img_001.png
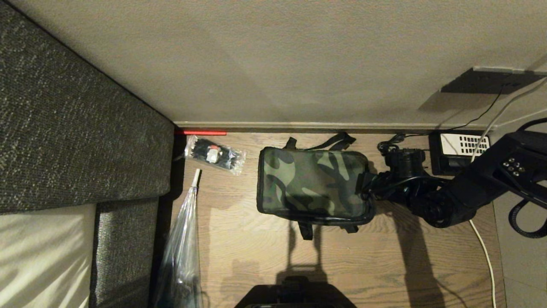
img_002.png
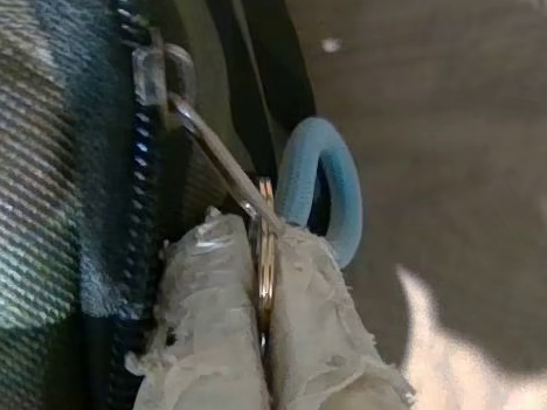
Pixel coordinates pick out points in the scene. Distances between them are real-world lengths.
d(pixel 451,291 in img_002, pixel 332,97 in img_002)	8.7 cm.
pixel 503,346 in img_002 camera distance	29.4 cm.
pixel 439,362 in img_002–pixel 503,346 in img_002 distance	2.5 cm.
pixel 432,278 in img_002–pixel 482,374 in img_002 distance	4.9 cm.
